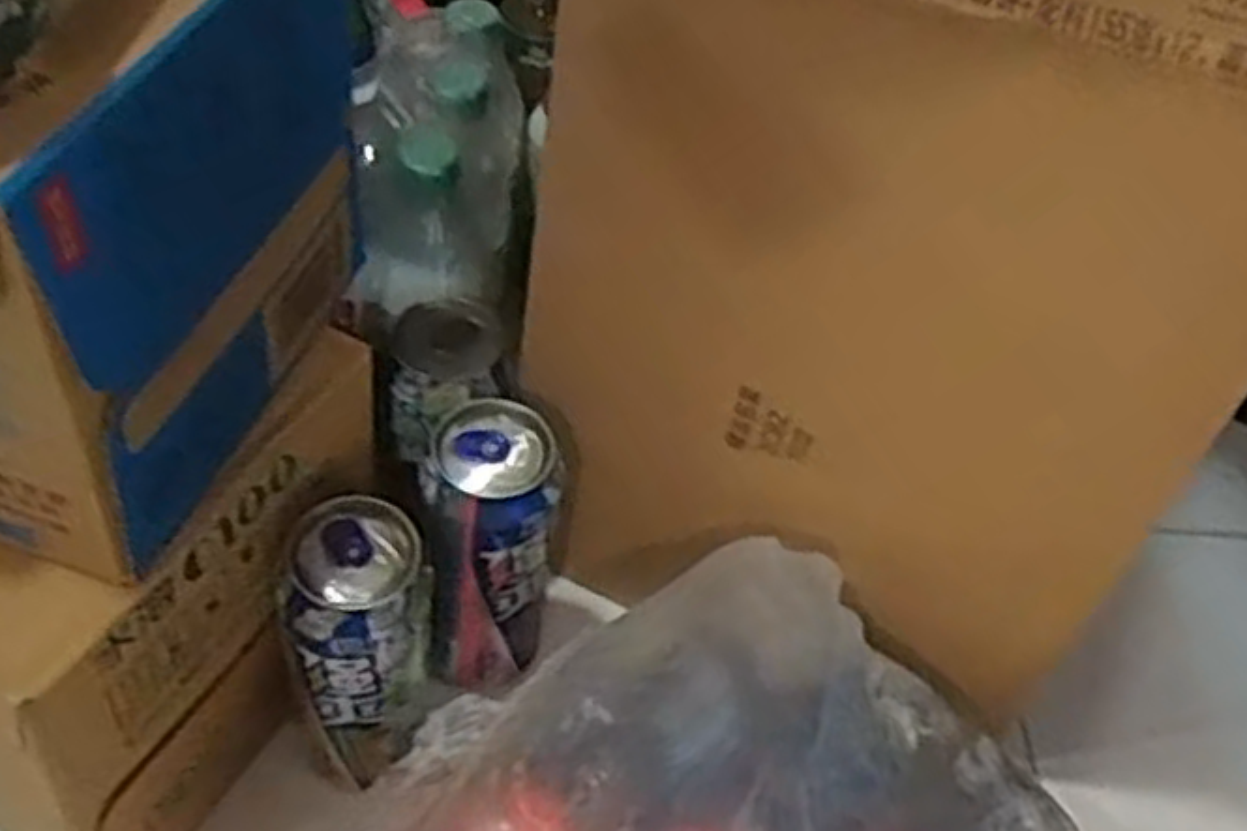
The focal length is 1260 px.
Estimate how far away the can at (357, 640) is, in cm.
56.7
